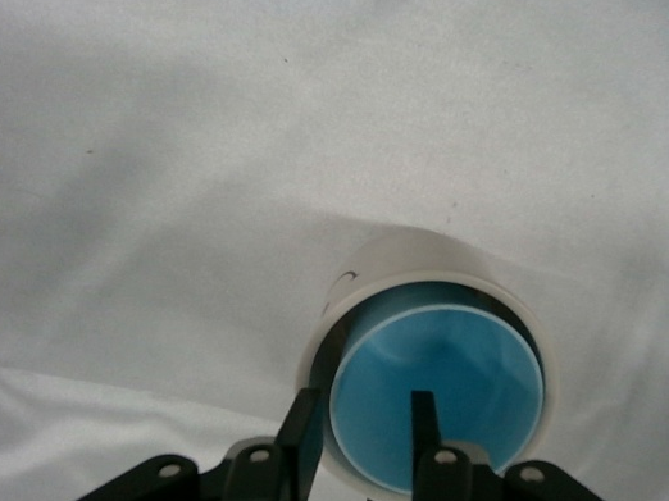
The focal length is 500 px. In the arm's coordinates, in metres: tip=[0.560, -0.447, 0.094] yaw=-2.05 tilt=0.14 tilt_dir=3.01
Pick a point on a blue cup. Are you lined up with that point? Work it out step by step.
Blue cup: at (419, 336)
Going straight down, the gripper lands at: (366, 367)
Offset right in the image ~ 0.025 m
Offset up in the image ~ 0.001 m
Image right, in the arm's axes = (cos(yaw), sin(yaw)) = (cos(-2.05), sin(-2.05)) = (-0.461, -0.887)
Image up, in the arm's axes = (-sin(yaw), cos(yaw)) = (0.887, -0.461)
Move = offset right * image right + offset up * image up = 0.025 * (-0.461, -0.887) + 0.001 * (0.887, -0.461) = (-0.011, -0.023) m
Goal = tip + move = (0.560, -0.447) + (-0.011, -0.023) = (0.549, -0.470) m
Length of the move = sqrt((-0.011)**2 + (-0.023)**2) = 0.025 m
Lined up (within 0.02 m)? 0.025 >= 0.02, so no
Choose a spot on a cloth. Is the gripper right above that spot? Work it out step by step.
Cloth: at (217, 110)
Going straight down, the gripper lands at: (366, 367)
Offset right in the image ~ -0.067 m
Offset up in the image ~ 0.109 m
Image right, in the arm's axes = (cos(yaw), sin(yaw)) = (cos(-2.05), sin(-2.05)) = (-0.461, -0.887)
Image up, in the arm's axes = (-sin(yaw), cos(yaw)) = (0.887, -0.461)
Move = offset right * image right + offset up * image up = -0.067 * (-0.461, -0.887) + 0.109 * (0.887, -0.461) = (0.128, 0.009) m
Goal = tip + move = (0.560, -0.447) + (0.128, 0.009) = (0.688, -0.438) m
Length of the move = sqrt(0.128**2 + 0.009**2) = 0.128 m
Lined up (within 0.02 m)? 0.128 >= 0.02, so no
